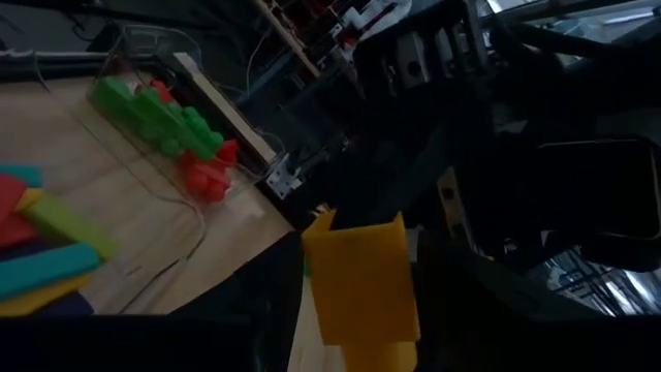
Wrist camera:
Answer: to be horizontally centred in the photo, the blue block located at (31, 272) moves right.
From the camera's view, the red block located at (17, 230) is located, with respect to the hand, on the left.
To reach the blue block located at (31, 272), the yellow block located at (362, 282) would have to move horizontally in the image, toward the left.
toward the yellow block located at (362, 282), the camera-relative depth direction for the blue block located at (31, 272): closer
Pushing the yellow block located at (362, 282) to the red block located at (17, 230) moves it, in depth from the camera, farther
